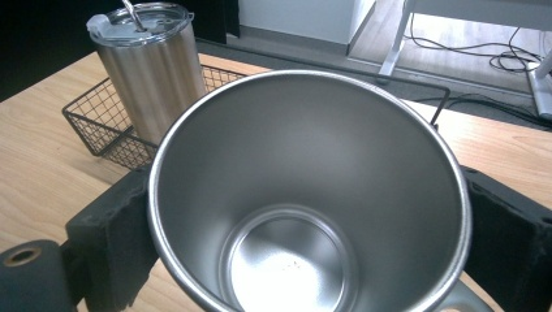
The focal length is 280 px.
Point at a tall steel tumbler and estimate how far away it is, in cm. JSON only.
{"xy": [146, 51], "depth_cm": 23.7}
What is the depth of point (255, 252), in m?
0.11
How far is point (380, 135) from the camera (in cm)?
9.2
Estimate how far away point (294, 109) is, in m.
0.10
